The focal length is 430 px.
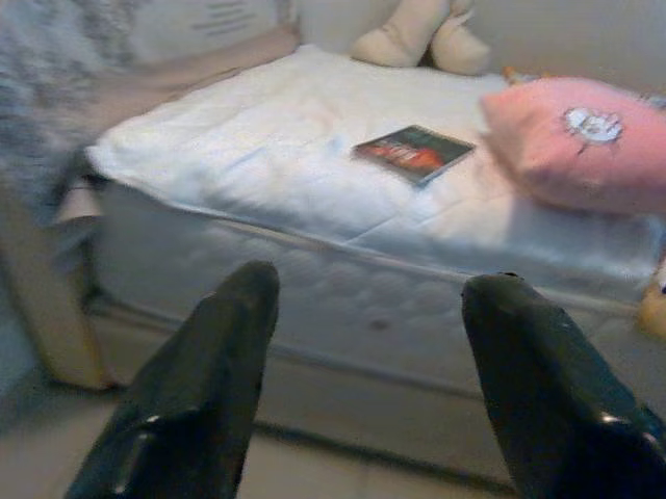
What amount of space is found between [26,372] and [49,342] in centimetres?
8.3

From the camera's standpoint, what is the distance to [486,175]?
0.680m

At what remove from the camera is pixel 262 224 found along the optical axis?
24.81 inches

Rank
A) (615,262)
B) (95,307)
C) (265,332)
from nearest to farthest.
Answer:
(265,332) → (615,262) → (95,307)

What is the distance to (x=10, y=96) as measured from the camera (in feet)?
1.814

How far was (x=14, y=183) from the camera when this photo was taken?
571mm

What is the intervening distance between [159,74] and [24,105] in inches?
14.24

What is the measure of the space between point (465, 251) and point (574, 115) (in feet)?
0.758

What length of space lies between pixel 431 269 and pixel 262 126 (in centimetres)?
40.3

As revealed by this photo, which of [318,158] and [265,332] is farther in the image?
[318,158]

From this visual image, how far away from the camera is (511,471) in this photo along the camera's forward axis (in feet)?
0.246

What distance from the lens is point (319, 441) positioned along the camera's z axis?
88.6 centimetres

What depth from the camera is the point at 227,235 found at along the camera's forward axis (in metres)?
0.642

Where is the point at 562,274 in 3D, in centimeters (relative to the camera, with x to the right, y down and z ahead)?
(31.5, 3.6, 58.8)

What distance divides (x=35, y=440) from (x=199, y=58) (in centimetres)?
89.2

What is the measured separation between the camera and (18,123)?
0.558 metres

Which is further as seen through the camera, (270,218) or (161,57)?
(161,57)

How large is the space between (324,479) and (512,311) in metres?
0.873

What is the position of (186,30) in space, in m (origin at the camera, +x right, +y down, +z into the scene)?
(-0.338, -0.493, 0.948)

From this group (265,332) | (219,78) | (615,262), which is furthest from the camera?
(219,78)

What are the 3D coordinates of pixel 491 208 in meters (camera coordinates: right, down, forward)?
(0.225, -0.059, 0.614)

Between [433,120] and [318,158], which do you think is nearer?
[318,158]

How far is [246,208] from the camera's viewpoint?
0.626 meters
